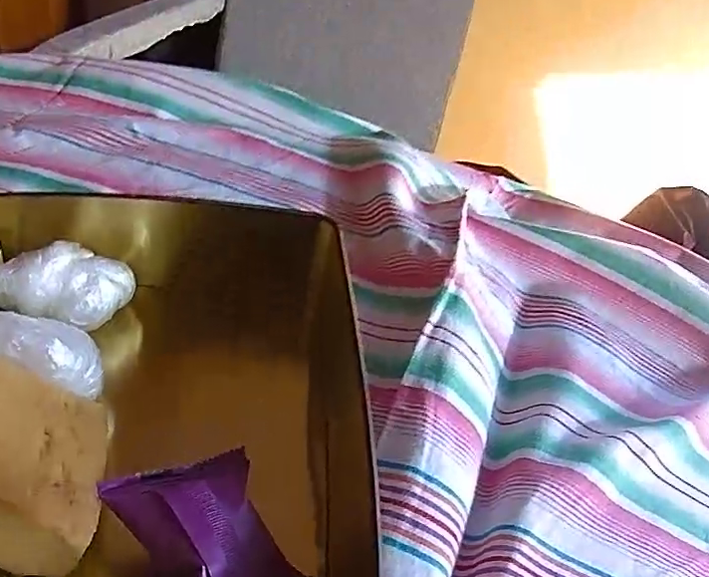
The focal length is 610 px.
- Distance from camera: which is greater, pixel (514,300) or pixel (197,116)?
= pixel (197,116)
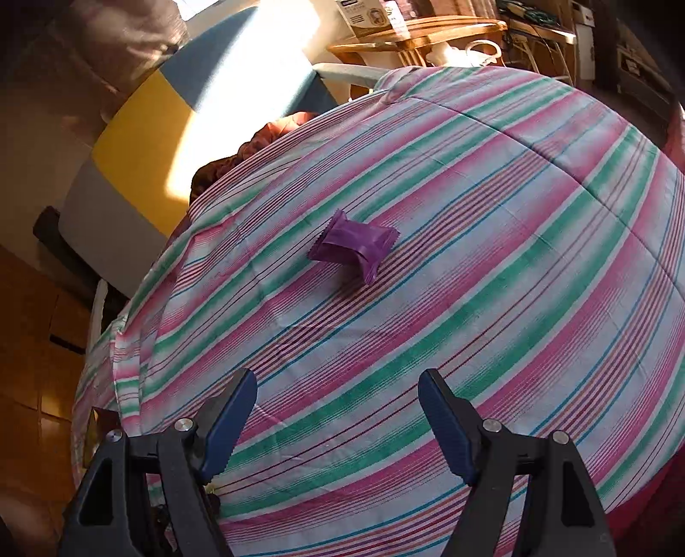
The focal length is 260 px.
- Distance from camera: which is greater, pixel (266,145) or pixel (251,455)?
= pixel (266,145)
